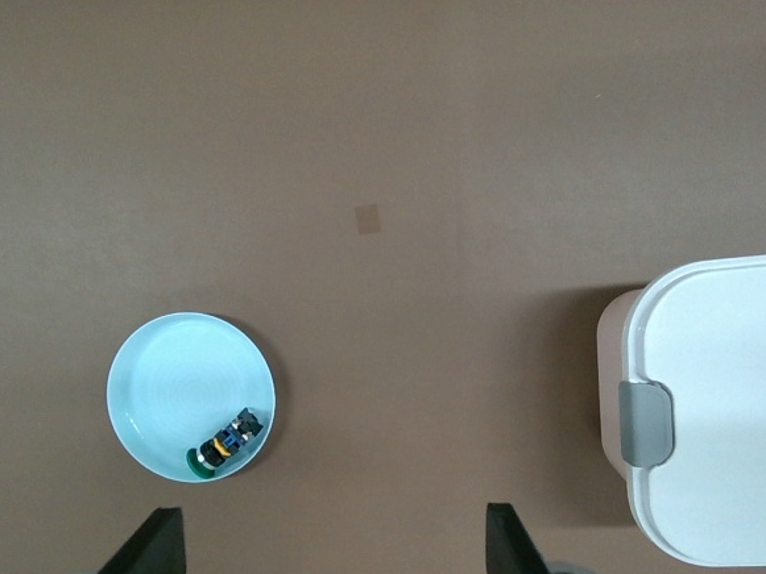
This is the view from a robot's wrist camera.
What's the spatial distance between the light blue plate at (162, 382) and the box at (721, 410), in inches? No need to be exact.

It's about 21in.

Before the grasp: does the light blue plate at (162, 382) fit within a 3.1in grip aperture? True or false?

False

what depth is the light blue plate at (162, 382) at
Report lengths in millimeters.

559mm or so.

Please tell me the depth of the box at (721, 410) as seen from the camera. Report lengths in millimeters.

Somewhere near 382mm.

